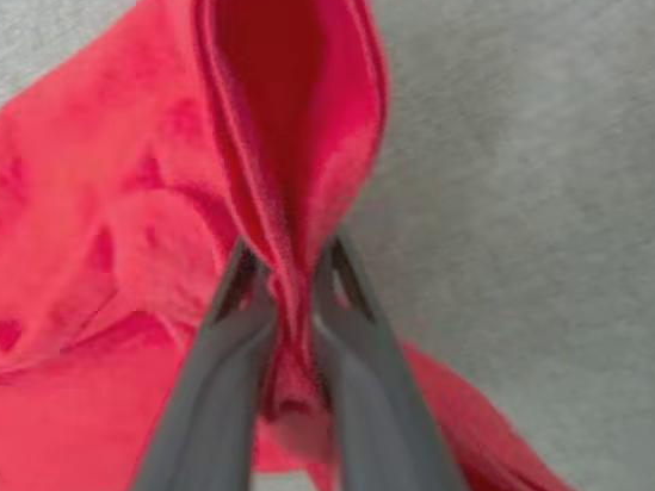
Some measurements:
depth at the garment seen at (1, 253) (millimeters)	206
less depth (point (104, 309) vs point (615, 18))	point (615, 18)
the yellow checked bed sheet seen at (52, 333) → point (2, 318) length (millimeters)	not visible
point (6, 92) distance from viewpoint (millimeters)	206
